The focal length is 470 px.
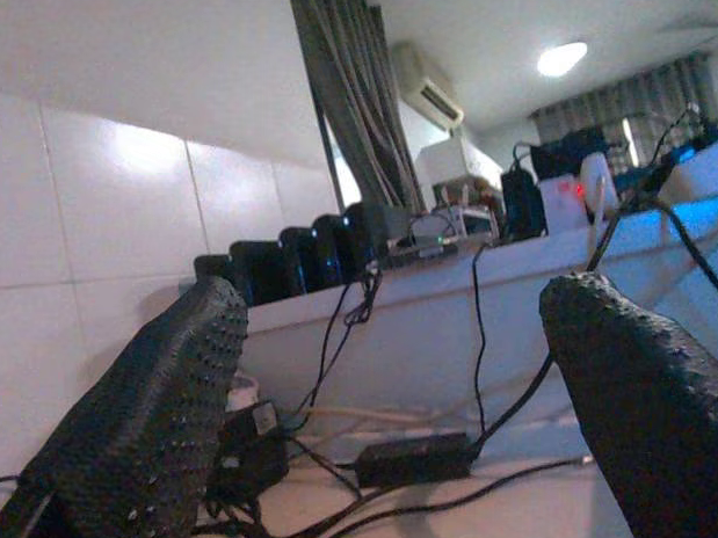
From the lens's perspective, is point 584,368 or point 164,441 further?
point 584,368

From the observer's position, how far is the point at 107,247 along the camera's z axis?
2.373ft

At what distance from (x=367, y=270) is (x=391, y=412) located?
0.187m

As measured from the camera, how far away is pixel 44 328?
619 millimetres

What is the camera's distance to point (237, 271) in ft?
2.402

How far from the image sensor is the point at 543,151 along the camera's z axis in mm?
523

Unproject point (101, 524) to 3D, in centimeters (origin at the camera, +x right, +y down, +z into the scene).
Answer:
(-3.1, 3.1, 5.6)

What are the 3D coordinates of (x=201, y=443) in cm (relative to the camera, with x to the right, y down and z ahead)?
(-2.5, 2.8, 7.5)

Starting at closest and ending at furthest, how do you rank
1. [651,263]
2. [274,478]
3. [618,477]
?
[618,477]
[651,263]
[274,478]

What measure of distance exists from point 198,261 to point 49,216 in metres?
0.220

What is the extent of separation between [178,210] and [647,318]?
2.879ft

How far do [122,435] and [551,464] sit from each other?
0.492 metres

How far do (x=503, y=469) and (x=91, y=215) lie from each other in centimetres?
67.5

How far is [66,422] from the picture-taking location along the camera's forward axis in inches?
2.40

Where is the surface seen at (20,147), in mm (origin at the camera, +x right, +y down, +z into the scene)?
(-477, -171, 651)

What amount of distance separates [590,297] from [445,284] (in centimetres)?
43.6

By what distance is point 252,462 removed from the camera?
57.0 cm

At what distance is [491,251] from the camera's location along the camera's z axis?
497 millimetres

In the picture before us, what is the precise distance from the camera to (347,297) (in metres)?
0.580

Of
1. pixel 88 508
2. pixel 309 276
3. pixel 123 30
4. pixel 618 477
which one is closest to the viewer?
pixel 88 508

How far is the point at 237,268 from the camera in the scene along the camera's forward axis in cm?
73.1

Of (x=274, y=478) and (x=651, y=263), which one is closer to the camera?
(x=651, y=263)

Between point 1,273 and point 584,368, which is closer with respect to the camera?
point 584,368
